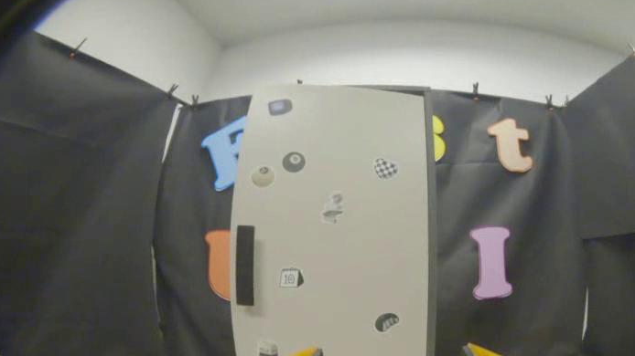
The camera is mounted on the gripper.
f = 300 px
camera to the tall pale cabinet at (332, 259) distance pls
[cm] 42.5 cm
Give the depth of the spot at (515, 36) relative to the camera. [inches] 53.0 in
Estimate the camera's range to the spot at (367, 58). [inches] 61.0 in
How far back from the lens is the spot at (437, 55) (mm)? 1419 mm
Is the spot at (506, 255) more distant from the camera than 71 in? No
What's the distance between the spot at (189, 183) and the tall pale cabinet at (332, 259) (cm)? 98.6 cm
